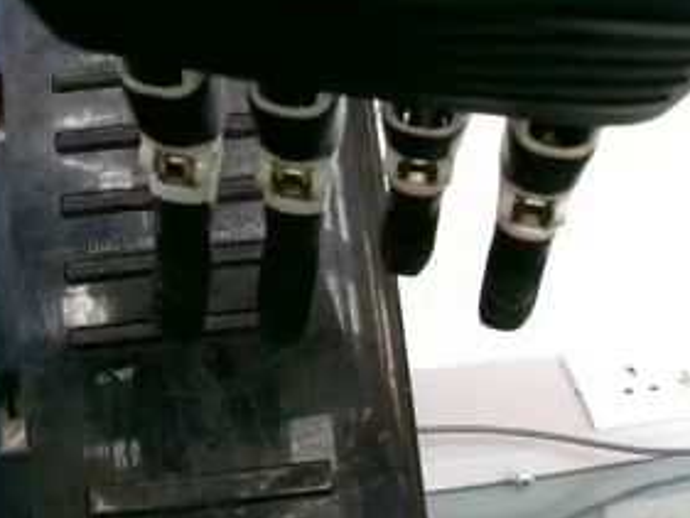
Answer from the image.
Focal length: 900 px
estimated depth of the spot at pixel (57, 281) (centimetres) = 23.0
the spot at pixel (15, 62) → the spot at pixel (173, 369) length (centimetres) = 9.5
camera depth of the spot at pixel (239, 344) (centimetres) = 23.1
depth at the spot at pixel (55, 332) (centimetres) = 22.7
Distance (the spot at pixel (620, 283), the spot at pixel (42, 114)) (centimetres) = 63.5
